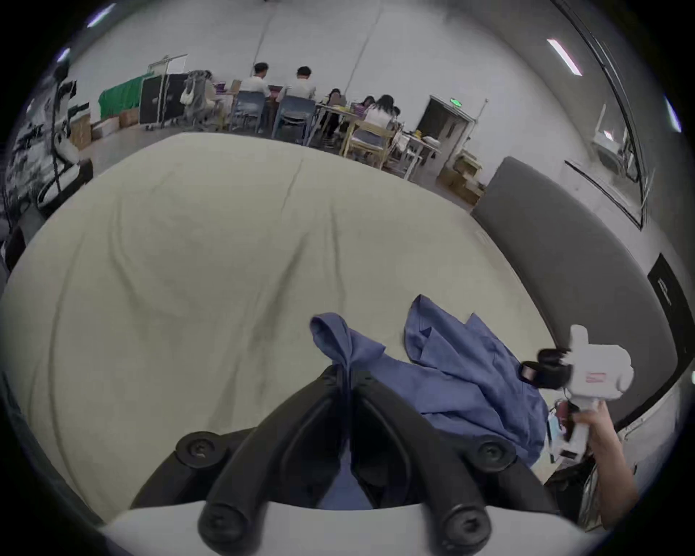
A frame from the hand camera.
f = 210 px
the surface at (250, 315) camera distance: 0.272 m
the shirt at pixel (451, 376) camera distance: 0.292 m
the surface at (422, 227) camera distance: 0.695 m
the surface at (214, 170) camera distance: 0.519 m
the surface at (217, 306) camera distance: 0.259 m
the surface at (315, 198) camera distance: 0.566 m
